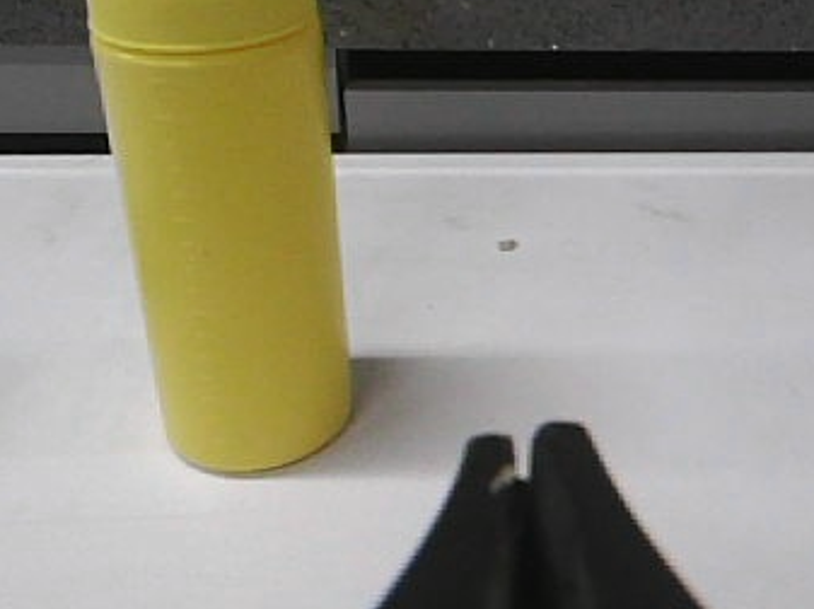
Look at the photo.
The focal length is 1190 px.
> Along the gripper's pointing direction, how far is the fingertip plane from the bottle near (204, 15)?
Approximately 21 cm.
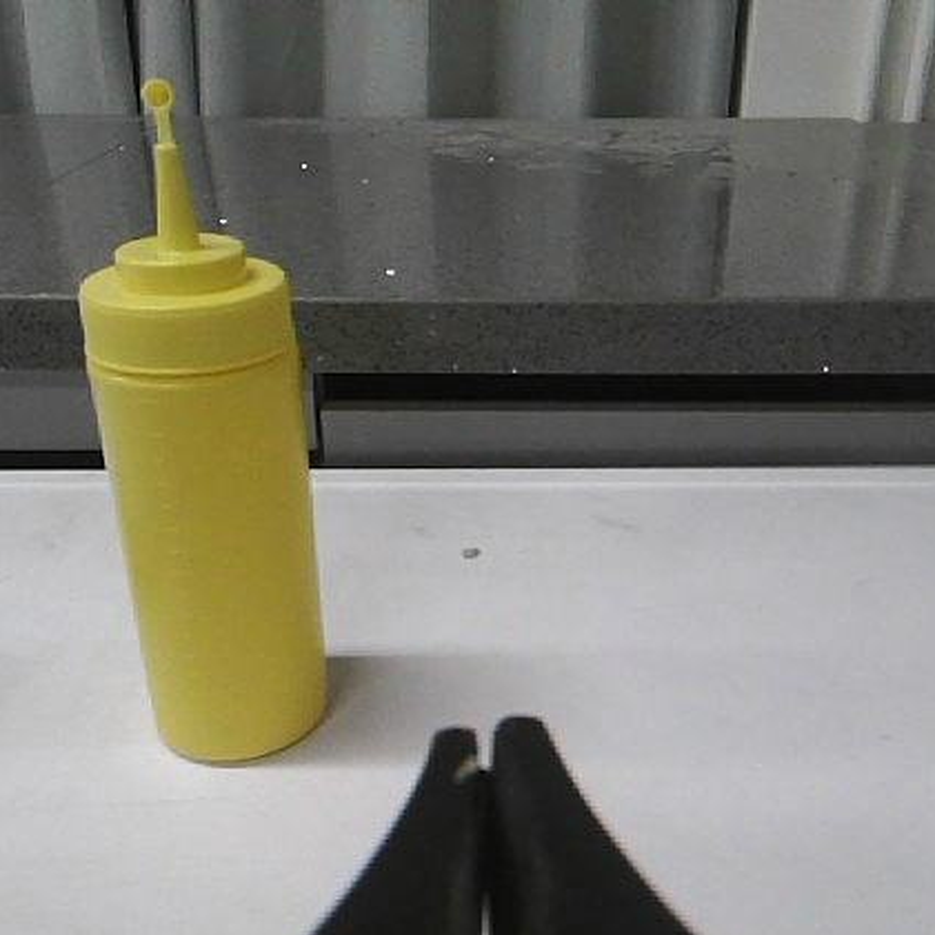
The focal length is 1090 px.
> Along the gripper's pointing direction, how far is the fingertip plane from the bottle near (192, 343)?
Approximately 21 cm.
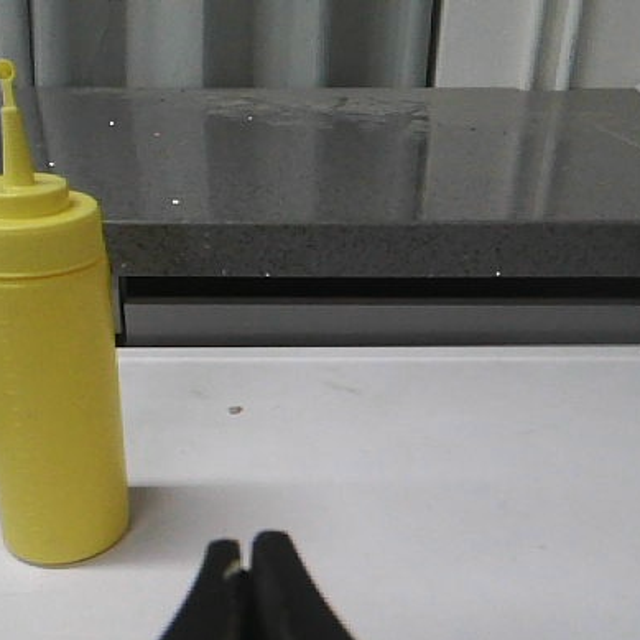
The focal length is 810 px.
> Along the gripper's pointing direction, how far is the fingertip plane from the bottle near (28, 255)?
Approximately 21 cm.
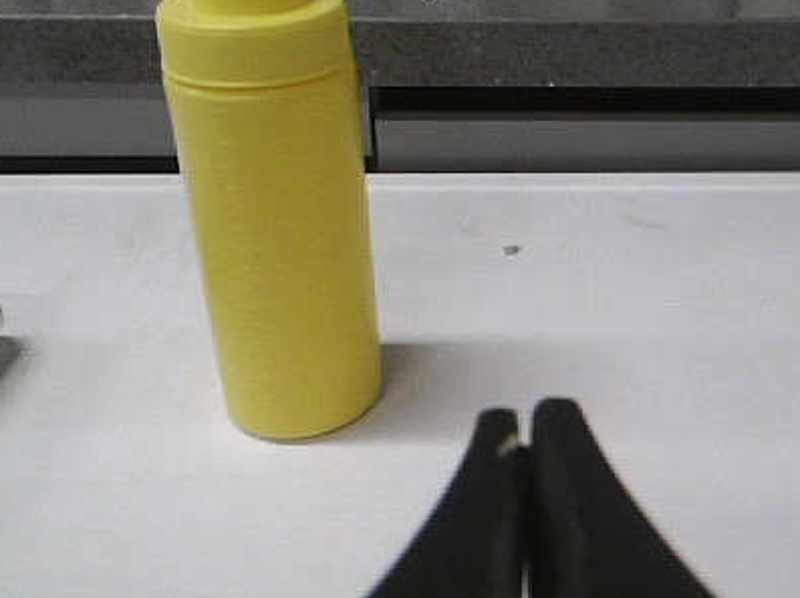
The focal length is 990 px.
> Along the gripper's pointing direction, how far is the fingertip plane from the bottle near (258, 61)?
Approximately 21 cm.
